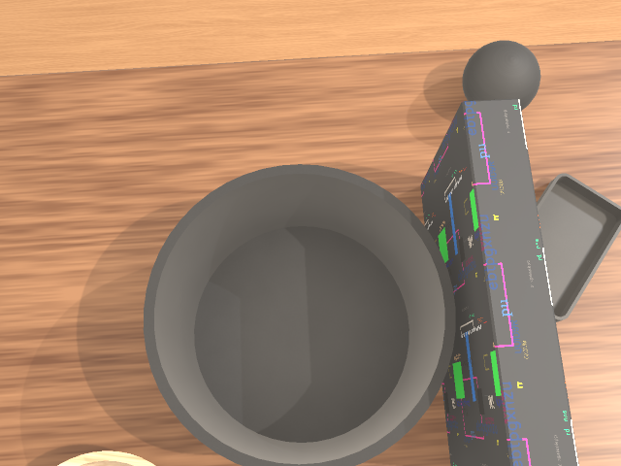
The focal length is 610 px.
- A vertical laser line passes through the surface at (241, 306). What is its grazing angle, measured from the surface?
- about 90°
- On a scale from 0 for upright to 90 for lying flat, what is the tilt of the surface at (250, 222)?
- about 5°
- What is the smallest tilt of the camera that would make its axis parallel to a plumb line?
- about 16°
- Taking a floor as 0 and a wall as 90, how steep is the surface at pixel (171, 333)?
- about 87°
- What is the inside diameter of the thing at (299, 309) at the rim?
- about 0.125 meters
